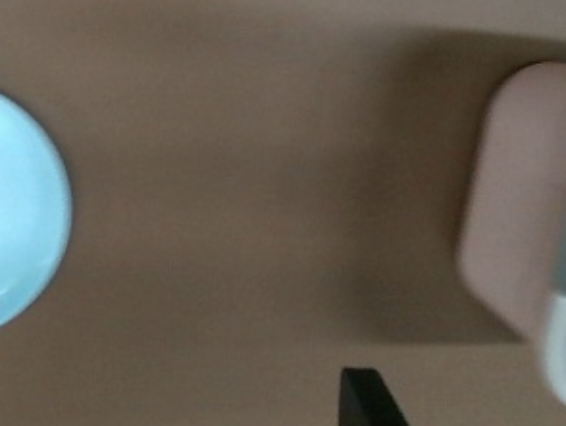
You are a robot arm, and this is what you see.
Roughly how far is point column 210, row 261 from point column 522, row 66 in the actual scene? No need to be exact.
My estimate is 29 cm.
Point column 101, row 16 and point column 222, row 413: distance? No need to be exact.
I'd say 32 cm.
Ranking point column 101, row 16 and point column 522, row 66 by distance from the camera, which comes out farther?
Point column 522, row 66 is further away.
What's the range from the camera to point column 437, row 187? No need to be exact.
Around 61 cm.
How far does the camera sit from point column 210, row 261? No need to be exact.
56 cm or so.
